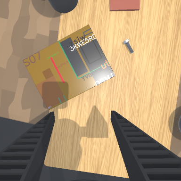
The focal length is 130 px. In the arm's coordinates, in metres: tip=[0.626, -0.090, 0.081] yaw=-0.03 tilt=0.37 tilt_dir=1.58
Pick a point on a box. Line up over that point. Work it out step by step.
Box: at (68, 67)
Going straight down, the gripper lands at: (83, 105)
Error right in the picture ≈ -0.023 m
Error up in the picture ≈ 0.070 m
Picture right, in the arm's axes = (cos(yaw), sin(yaw)) = (cos(-0.03), sin(-0.03)) = (1.000, -0.030)
Picture up, in the arm's axes = (-sin(yaw), cos(yaw)) = (0.030, 1.000)
Move = error right × picture right + error up × picture up = -0.023 × (1.000, -0.030) + 0.070 × (0.030, 1.000) = (-0.021, 0.071) m
New position = tip + move = (0.626, -0.090) + (-0.021, 0.071) = (0.605, -0.019) m
Length of the move = √((-0.021)² + 0.071²) = 0.074 m
Lined up to begin with (within 0.02 m)? 0.074 ≥ 0.02, so no
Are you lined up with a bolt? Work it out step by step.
Bolt: at (128, 45)
Going straight down, the gripper lands at: (83, 105)
Error right in the picture ≈ 0.085 m
Error up in the picture ≈ 0.110 m
Picture right, in the arm's axes = (cos(yaw), sin(yaw)) = (cos(-0.03), sin(-0.03)) = (1.000, -0.030)
Picture up, in the arm's axes = (-sin(yaw), cos(yaw)) = (0.030, 1.000)
Move = error right × picture right + error up × picture up = 0.085 × (1.000, -0.030) + 0.110 × (0.030, 1.000) = (0.088, 0.107) m
New position = tip + move = (0.626, -0.090) + (0.088, 0.107) = (0.714, 0.017) m
Length of the move = √(0.088² + 0.107²) = 0.139 m
Lined up (within 0.02 m)? 0.139 ≥ 0.02, so no
